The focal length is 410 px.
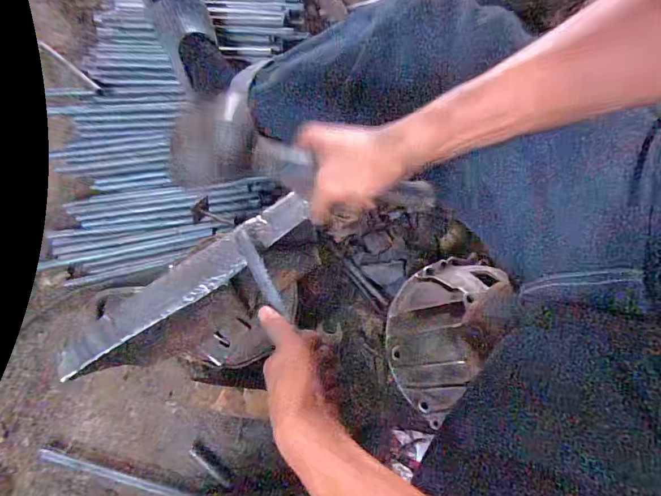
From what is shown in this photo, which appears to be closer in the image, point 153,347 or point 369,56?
point 153,347

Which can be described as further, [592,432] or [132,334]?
[132,334]

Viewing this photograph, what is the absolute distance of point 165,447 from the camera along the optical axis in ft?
2.255

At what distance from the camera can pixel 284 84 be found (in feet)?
2.325

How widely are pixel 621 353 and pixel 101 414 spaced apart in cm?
74.9

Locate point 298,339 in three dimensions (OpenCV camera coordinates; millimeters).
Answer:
(-29, 83, 377)

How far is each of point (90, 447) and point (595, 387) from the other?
728 mm

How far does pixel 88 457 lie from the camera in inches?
26.33

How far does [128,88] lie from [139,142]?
0.108m

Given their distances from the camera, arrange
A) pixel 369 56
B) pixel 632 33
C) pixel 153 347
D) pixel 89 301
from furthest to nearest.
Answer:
1. pixel 89 301
2. pixel 369 56
3. pixel 153 347
4. pixel 632 33

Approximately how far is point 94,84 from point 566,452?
3.113 ft

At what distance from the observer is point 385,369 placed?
2.503ft

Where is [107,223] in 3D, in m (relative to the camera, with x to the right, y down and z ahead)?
(-0.430, -0.046, 0.800)

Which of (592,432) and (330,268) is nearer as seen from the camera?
(592,432)

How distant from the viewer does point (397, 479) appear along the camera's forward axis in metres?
0.275

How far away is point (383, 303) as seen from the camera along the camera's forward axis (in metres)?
0.800

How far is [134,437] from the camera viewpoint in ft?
2.264

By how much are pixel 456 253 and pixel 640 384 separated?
537 millimetres

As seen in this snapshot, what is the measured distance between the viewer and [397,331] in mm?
745

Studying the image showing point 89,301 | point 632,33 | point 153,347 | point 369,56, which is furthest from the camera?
point 89,301

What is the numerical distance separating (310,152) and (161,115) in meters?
0.618

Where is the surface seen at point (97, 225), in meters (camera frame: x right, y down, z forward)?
(-0.450, -0.044, 0.798)

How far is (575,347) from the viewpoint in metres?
0.325
